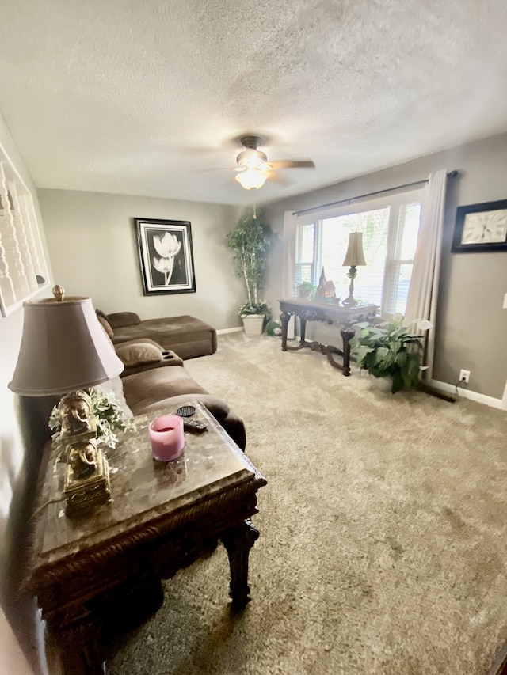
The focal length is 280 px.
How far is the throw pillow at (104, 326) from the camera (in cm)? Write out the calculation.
Opposite edges: (98, 315), (112, 337)
Physical size across the view: about 31.2 cm
Size in the image = sqrt((112 - 98)^2 + (337 - 315)^2) = 26 px
Distance from the camera = focal length * physical size / size in the image = 280 * 31.2 / 26 = 336.0 cm
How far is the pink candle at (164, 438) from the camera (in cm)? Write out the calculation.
Opposite edges: (166, 414), (166, 462)
Physical size across the view: about 16.7 cm
Size in the image = 462 - 414 = 48 px
Distance from the camera = focal length * physical size / size in the image = 280 * 16.7 / 48 = 97.4 cm
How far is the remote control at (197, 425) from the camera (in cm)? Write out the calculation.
Opposite edges: (183, 425), (207, 428)
Physical size across the view: about 10.0 cm
Size in the image = sqrt((207 - 183)^2 + (428 - 425)^2) = 24 px
Distance from the camera = focal length * physical size / size in the image = 280 * 10.0 / 24 = 116.7 cm
